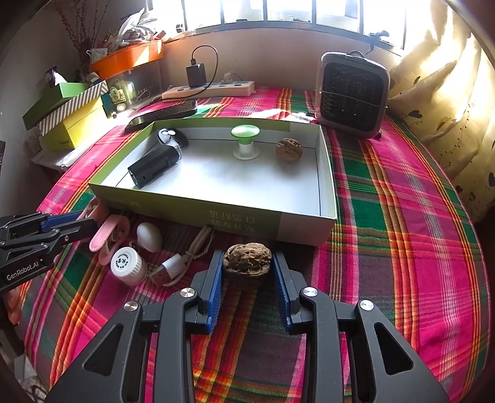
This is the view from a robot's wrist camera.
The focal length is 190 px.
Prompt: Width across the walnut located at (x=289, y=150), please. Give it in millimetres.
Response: 29 millimetres

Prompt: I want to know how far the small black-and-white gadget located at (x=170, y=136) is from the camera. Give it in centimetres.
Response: 23.3 centimetres

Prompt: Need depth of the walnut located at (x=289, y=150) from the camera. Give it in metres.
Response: 0.197 metres

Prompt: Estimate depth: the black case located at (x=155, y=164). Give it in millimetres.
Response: 192 millimetres

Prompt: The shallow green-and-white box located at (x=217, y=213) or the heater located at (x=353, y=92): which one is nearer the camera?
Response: the shallow green-and-white box

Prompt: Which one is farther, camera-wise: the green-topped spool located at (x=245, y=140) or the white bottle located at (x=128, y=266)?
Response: the green-topped spool

